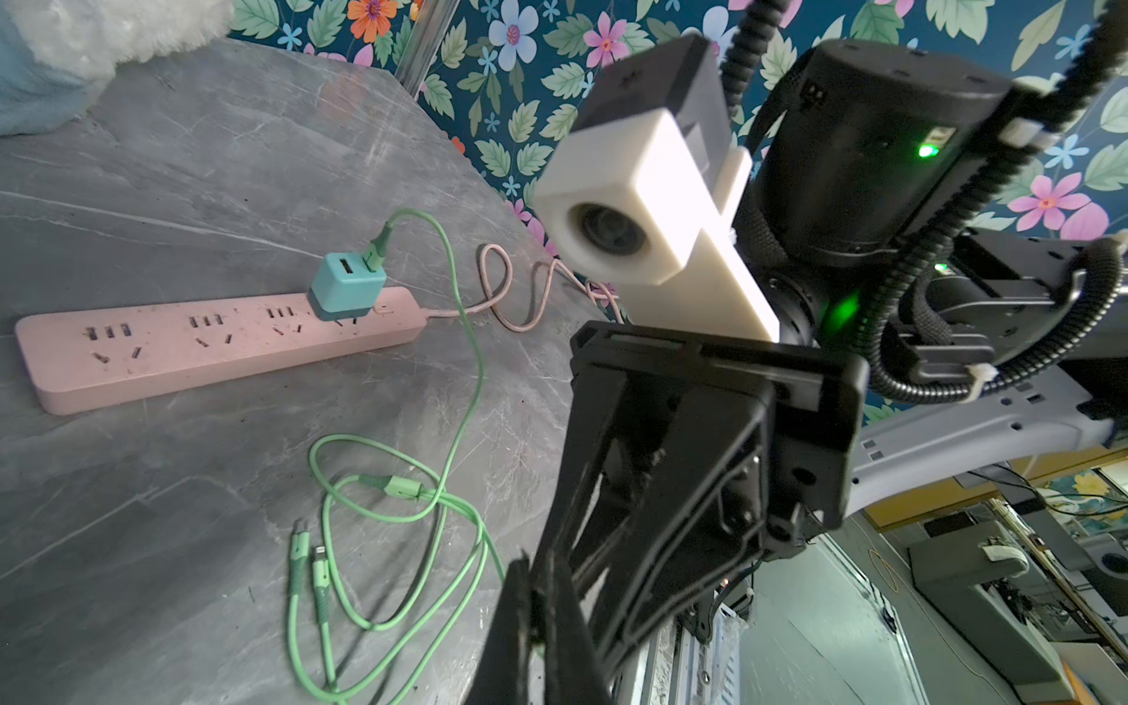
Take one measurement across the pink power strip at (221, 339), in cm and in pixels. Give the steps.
Physical span ≈ 5.0 cm
Edge pixels: (218, 299), (225, 380)
Apparent span = √((225 − 218)² + (380 − 299)²) = 81 px
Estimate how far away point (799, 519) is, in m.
0.133
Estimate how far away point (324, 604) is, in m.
0.231
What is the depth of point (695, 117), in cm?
9.1
